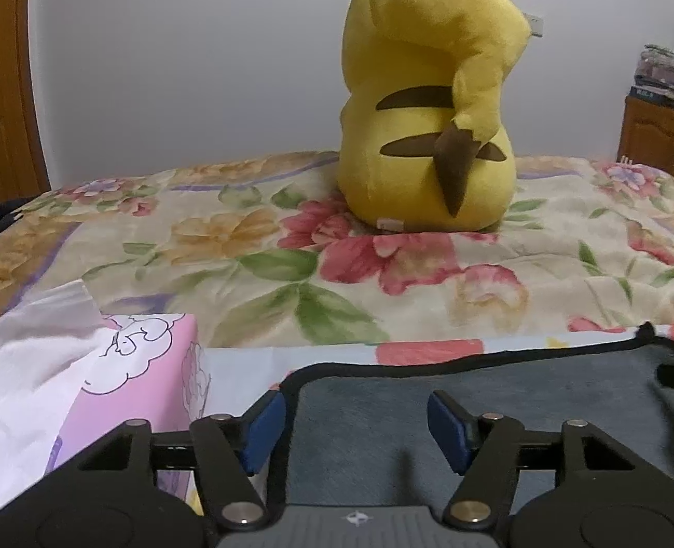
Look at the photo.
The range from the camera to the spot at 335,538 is 5.0 cm.
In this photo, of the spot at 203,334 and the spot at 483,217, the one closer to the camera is the spot at 203,334.
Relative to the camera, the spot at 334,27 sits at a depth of 117.2 cm.
